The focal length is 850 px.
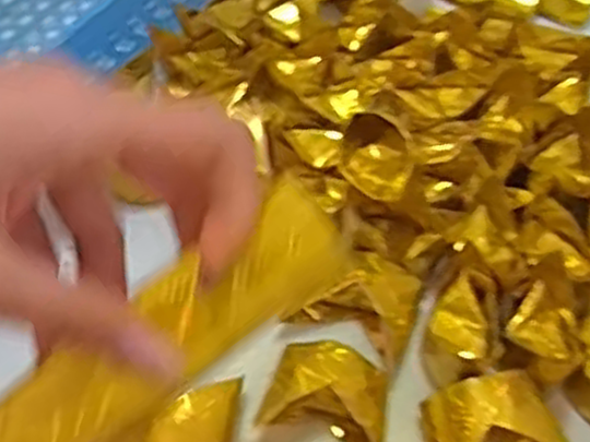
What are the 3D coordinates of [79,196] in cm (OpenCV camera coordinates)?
(-6.2, -0.7, 23.9)

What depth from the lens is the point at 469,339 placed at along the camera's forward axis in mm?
381

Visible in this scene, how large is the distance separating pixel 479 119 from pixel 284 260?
23.8 cm

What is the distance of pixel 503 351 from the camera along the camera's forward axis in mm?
385

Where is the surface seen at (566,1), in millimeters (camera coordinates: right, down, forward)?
(166, -135, 540)

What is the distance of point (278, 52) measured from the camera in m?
0.482

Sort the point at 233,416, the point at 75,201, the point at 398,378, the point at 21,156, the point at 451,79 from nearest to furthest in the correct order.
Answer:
the point at 21,156, the point at 75,201, the point at 233,416, the point at 398,378, the point at 451,79

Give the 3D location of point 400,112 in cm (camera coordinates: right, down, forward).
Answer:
(5.5, -5.7, 45.7)

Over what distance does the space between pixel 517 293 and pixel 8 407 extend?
24.0 cm

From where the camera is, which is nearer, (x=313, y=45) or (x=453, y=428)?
(x=453, y=428)

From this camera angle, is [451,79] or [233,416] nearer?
[233,416]

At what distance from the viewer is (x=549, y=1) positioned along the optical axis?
0.537m

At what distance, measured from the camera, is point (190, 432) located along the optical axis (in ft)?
1.089

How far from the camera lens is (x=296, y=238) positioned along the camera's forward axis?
0.805ft

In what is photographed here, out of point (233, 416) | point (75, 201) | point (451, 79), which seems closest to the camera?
point (75, 201)

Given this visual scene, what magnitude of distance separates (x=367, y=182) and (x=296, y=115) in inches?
2.66

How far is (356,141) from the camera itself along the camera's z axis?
0.396 m

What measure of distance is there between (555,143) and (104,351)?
30.5 cm

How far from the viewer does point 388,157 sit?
395 millimetres

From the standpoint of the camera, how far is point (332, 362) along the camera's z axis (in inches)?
14.00

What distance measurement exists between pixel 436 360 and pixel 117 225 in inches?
7.76

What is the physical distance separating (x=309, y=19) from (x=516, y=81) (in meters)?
0.119

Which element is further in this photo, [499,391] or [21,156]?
[499,391]
